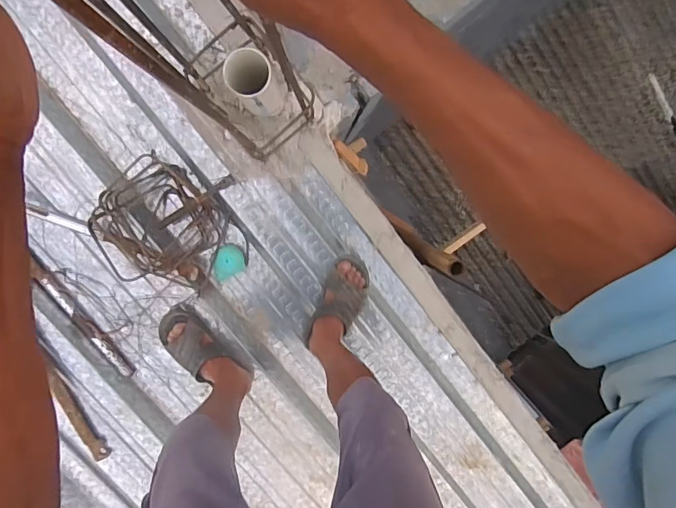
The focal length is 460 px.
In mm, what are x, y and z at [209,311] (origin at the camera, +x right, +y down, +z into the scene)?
(-323, 145, 1153)

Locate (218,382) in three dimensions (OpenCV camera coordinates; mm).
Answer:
(-276, 299, 1062)

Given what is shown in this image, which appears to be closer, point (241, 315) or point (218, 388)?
point (218, 388)

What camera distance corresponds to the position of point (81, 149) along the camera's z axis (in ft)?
3.582

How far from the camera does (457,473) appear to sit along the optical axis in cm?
126.3

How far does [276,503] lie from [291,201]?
848 millimetres

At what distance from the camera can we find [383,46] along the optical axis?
0.223 meters

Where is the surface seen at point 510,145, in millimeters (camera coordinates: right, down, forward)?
(86, -54, 228)

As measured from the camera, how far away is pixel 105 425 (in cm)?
117.9

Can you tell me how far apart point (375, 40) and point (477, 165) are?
8.5 cm

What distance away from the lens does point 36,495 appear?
22.7 cm

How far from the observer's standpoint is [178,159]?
1.152 metres

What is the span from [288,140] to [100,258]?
1.802 ft

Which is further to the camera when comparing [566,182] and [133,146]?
[133,146]

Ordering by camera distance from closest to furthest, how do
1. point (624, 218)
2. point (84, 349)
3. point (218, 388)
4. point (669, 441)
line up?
point (669, 441), point (624, 218), point (218, 388), point (84, 349)

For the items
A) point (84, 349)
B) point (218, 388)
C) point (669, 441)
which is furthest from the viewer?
point (84, 349)

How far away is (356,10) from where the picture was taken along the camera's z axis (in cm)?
21.9

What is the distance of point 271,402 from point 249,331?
0.193 m

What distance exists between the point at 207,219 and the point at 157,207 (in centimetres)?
13.1

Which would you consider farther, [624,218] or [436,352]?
[436,352]

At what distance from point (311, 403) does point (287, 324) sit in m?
0.238

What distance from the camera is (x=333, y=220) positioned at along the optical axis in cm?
118.0

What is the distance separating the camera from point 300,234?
3.693 feet
